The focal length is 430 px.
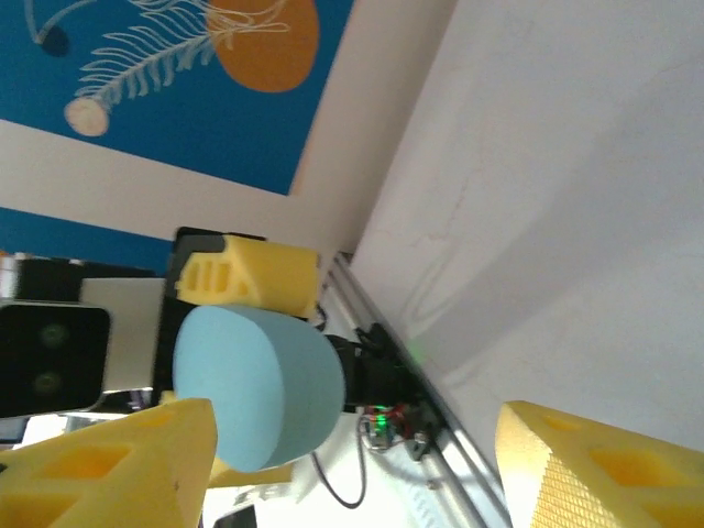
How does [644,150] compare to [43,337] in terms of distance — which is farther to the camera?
[644,150]

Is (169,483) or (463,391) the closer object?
(169,483)

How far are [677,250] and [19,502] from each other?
14.91 inches

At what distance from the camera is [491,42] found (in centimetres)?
53.8

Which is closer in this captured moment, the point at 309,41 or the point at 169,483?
the point at 169,483

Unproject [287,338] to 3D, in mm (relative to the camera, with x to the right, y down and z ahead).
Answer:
(-15, 18, 106)

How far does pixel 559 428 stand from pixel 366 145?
699 millimetres

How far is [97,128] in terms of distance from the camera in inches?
23.50

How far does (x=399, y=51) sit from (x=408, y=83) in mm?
52

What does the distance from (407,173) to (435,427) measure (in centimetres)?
36.2

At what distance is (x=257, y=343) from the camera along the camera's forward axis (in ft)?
0.346

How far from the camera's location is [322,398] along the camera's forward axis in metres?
0.105

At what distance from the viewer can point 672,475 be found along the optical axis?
0.206 feet

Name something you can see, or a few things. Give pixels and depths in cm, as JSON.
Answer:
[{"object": "case", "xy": [259, 385], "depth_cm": 10.3}]

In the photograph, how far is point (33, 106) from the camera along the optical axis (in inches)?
22.13

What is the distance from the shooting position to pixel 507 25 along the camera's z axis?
51.6 cm

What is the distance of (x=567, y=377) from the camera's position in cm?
36.5

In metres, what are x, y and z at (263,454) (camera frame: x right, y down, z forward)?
(-0.020, 0.045, 0.101)
